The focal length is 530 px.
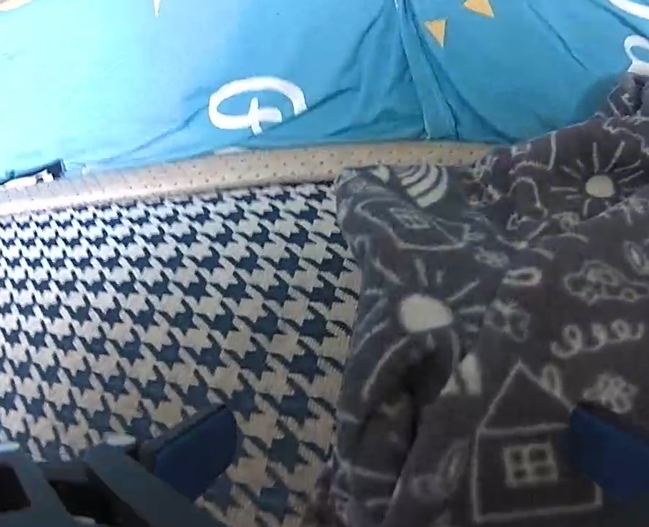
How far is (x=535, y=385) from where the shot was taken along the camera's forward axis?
147 millimetres

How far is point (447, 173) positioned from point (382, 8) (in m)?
0.14

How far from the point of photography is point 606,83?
306mm

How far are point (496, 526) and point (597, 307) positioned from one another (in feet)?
0.28

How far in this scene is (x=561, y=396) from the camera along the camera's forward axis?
0.14 meters

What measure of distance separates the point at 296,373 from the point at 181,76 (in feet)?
0.82

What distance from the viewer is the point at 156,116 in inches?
15.25

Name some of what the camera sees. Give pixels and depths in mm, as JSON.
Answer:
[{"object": "houndstooth sofa seat", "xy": [75, 307], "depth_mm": 301}, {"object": "grey doodle-print garment", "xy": [547, 292], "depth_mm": 167}, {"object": "blue backrest cover", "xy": [269, 34], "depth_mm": 345}]

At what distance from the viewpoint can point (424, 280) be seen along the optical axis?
0.17 meters

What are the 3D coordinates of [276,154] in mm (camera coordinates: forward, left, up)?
(364, 34, 75)

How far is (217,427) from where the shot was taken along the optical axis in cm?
12.3

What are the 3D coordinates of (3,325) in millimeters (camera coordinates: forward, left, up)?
(302, 213, -37)

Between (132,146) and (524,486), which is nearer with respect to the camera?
(524,486)

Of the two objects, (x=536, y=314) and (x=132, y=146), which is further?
(x=132, y=146)

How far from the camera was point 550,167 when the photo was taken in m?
0.24

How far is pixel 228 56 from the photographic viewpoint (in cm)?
35.7

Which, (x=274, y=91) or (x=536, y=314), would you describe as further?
(x=274, y=91)

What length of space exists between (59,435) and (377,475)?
17.5cm
